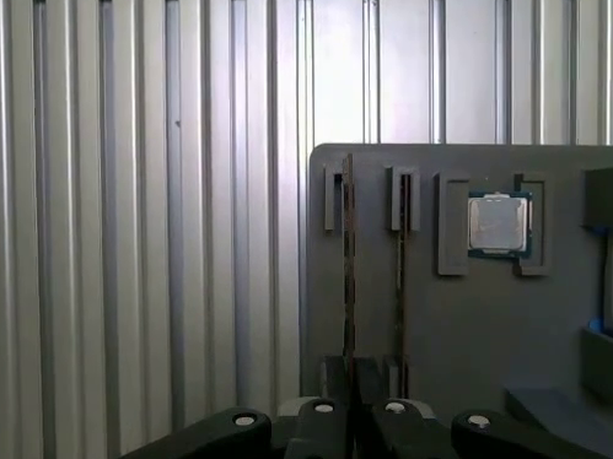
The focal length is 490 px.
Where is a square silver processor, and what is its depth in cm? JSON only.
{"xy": [498, 216], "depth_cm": 27.2}
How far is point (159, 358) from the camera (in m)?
0.290
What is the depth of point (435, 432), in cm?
10.4
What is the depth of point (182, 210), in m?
0.287
